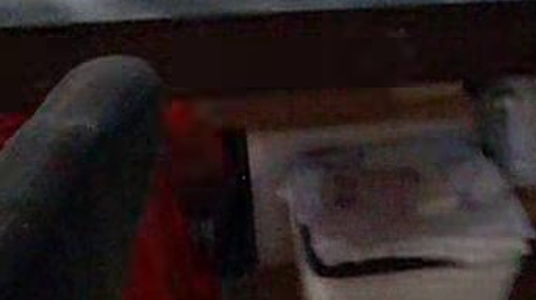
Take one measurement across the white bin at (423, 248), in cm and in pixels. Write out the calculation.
Actual size ~ 31.8 cm
Opposite edges: (299, 265), (532, 234)
Size in the image = sqrt((532 - 299)**2 + (265 - 234)**2) = 235 px
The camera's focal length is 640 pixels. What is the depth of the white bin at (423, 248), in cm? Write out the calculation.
Depth = focal length * actual size / size in the image = 640 * 31.8 / 235 = 86.6 cm
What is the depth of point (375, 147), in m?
0.989
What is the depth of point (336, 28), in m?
0.407
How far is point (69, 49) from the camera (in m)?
0.383
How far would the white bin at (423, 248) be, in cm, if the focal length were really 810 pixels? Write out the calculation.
Depth = focal length * actual size / size in the image = 810 * 31.8 / 235 = 109.6 cm
